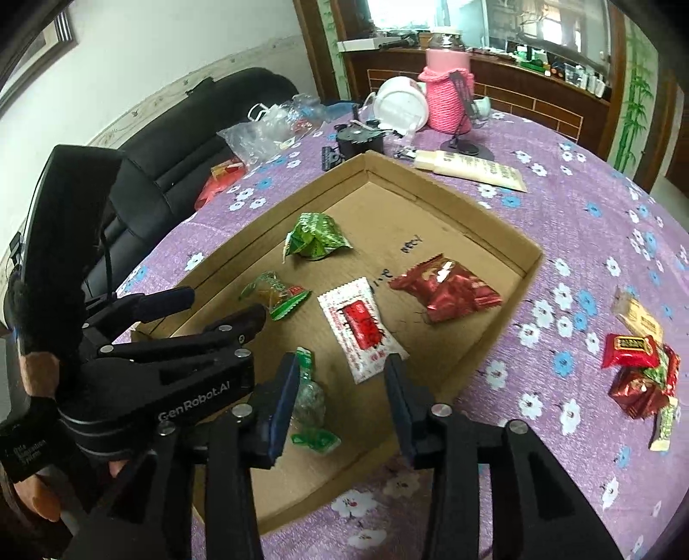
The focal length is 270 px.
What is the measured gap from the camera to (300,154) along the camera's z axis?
0.357m

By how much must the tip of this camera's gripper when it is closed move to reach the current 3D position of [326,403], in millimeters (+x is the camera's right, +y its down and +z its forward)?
(-11, 37, 33)

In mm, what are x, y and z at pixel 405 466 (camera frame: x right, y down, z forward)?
(39, 107, 132)

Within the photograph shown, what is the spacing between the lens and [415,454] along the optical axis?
64 millimetres

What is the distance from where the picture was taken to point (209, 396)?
0.274 feet

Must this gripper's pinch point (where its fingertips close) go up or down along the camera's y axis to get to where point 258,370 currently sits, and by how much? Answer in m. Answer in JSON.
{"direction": "down", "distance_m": 0.023}

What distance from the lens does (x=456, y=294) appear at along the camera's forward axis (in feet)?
0.502

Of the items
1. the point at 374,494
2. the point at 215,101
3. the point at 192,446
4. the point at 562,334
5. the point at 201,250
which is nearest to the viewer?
the point at 192,446

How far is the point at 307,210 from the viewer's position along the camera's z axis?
252 millimetres

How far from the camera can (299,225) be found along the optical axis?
0.665 feet

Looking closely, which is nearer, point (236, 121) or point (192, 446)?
point (192, 446)

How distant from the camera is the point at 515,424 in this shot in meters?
0.063

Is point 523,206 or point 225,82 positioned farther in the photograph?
point 225,82

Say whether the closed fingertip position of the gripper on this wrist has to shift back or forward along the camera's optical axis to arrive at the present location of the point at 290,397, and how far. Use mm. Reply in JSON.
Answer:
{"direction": "back", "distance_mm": 38}

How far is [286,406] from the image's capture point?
0.283ft

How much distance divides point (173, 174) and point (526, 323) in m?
1.164

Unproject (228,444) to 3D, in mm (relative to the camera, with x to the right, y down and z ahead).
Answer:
(-31, 42, 59)

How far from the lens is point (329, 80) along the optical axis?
119.4 cm

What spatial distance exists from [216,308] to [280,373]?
158mm

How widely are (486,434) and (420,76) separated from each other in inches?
17.56

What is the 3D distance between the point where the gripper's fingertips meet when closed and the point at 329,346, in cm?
5.4

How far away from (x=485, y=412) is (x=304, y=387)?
11.9cm

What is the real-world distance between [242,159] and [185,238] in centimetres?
67.7

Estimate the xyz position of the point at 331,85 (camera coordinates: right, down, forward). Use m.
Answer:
(-0.057, -1.220, 1.229)

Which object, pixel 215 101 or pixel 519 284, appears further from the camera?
pixel 215 101

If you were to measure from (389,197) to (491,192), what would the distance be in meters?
0.125

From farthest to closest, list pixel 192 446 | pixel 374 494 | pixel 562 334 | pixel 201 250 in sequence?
pixel 201 250, pixel 562 334, pixel 374 494, pixel 192 446
